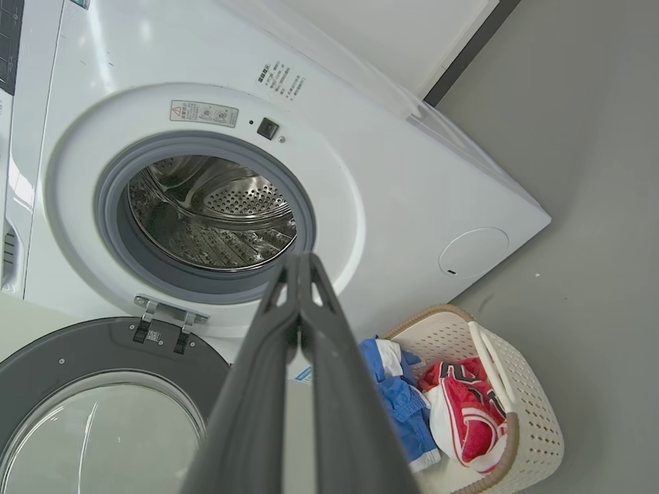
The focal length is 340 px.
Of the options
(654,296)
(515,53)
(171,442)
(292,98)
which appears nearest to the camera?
(292,98)

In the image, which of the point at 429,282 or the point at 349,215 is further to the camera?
the point at 429,282

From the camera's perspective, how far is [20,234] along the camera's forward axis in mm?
479

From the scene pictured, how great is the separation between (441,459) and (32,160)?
770 millimetres

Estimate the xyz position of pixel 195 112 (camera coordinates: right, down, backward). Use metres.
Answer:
(-0.167, -0.168, -0.402)

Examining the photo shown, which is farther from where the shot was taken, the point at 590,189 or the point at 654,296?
the point at 590,189

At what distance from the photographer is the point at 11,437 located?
1.400 feet

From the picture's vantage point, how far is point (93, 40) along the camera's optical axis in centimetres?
32.3

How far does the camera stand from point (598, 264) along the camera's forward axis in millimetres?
522

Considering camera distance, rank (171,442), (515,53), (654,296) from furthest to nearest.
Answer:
1. (515,53)
2. (171,442)
3. (654,296)

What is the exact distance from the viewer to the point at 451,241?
1.872ft

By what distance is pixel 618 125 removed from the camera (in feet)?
1.87

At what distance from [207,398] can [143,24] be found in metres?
0.57

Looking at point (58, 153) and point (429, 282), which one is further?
point (429, 282)

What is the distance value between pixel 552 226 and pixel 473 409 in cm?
34.2

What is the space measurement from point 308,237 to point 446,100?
27.80 inches

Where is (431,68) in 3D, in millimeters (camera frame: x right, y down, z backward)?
(278, -494, -954)

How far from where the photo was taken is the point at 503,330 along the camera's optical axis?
60.3cm

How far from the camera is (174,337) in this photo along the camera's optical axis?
0.61 m

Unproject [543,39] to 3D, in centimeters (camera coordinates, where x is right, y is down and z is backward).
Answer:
(47.0, -45.8, -77.1)

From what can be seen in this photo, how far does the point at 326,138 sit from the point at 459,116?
0.64 metres

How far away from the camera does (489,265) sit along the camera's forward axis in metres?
0.62

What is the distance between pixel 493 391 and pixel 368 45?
2.780ft
